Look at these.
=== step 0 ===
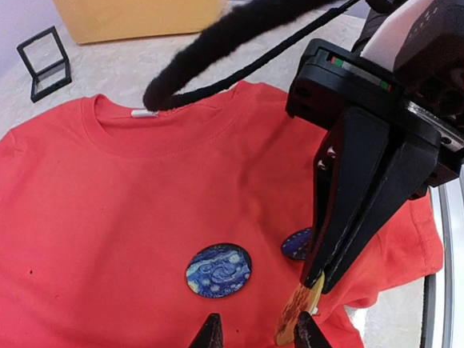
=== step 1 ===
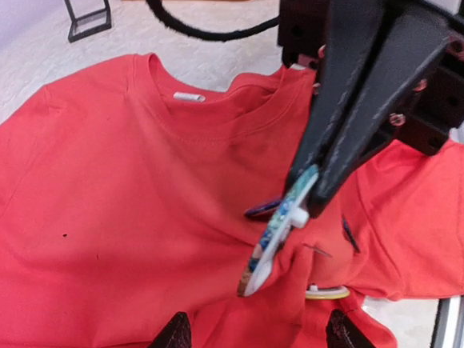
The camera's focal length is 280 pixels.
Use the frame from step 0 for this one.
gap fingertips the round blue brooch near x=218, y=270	9.7 cm
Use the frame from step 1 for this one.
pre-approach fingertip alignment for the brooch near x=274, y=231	right by 0.3 cm, up by 4.7 cm
